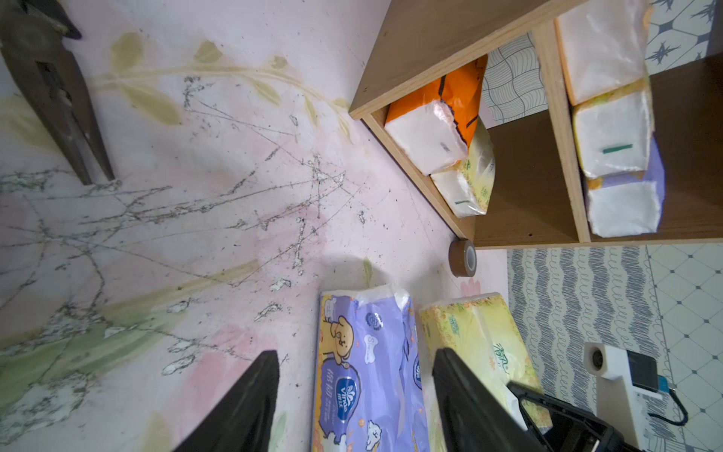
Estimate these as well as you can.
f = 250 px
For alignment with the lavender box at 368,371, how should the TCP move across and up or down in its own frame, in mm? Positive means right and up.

(9, -95)

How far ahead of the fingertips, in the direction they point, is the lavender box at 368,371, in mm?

61

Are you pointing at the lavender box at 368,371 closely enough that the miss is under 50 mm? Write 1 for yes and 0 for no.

0

